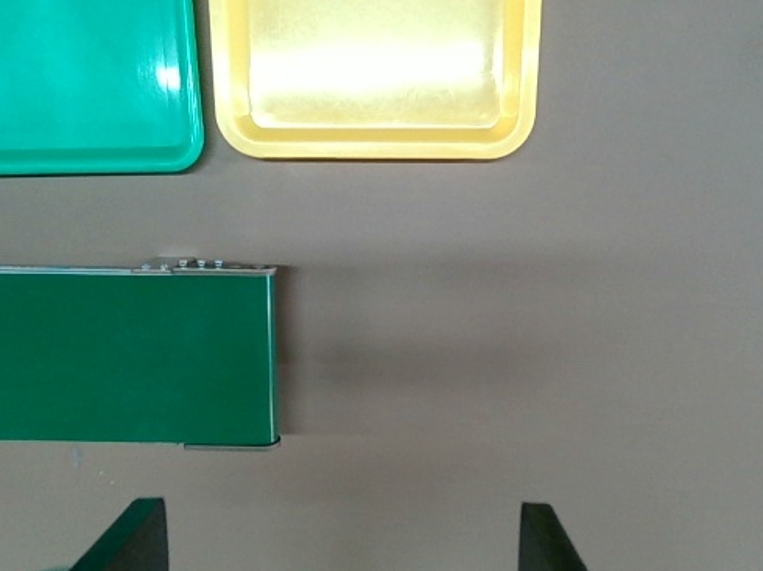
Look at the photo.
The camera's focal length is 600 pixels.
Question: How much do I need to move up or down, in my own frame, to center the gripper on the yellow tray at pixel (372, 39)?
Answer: You need 9.3 inches up.

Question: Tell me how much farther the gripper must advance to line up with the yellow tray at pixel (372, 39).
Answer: The yellow tray at pixel (372, 39) is 14.8 inches ahead.

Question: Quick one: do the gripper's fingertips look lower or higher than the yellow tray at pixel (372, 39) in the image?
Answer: In the image, the gripper's fingertips appear lower than the yellow tray at pixel (372, 39).

